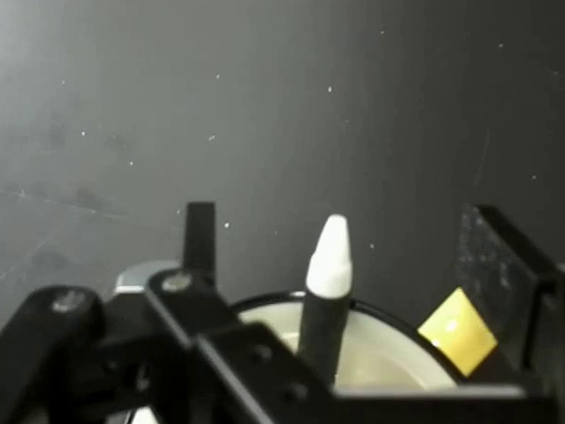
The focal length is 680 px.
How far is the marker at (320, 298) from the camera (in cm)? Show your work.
Physical span: about 1.1 cm
Edge pixels: (304, 296), (350, 302)
Span in pixels = sqrt((350 - 304)^2 + (302 - 296)^2) = 46 px
Distance = focal length * physical span / span in pixels = 680 * 1.1 / 46 = 16.3 cm
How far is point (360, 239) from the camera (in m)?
0.265
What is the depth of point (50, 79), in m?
0.325
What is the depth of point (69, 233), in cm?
29.6
